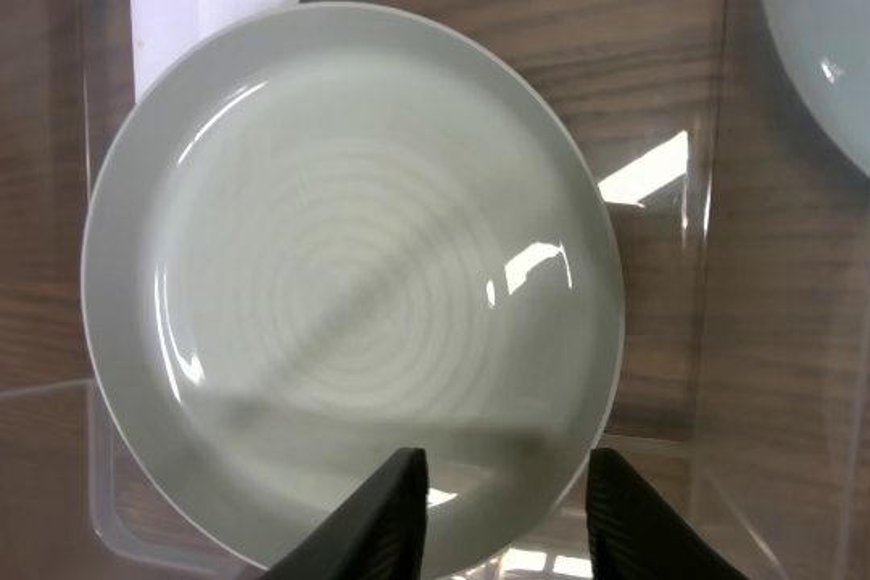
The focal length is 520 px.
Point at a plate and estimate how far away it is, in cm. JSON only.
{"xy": [353, 298], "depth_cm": 18.9}
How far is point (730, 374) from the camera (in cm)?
17.0
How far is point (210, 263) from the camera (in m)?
0.200
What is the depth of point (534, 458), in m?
0.180
